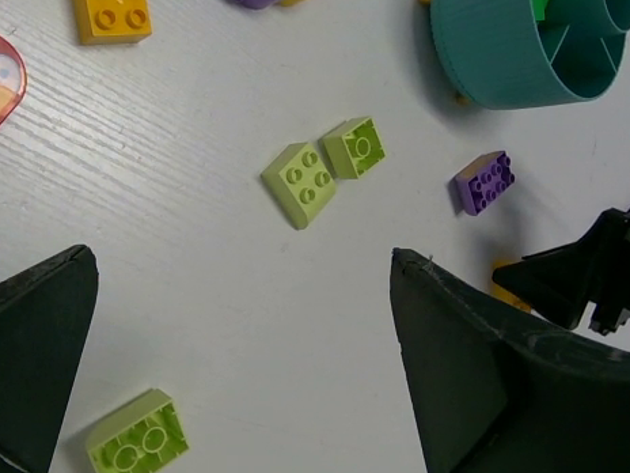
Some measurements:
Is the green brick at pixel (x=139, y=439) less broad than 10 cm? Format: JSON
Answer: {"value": true}
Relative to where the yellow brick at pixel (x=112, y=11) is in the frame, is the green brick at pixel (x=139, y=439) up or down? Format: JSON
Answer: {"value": "down"}
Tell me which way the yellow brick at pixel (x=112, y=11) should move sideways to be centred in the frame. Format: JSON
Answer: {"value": "right"}
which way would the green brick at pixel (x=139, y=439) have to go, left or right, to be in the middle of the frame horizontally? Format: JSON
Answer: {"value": "right"}
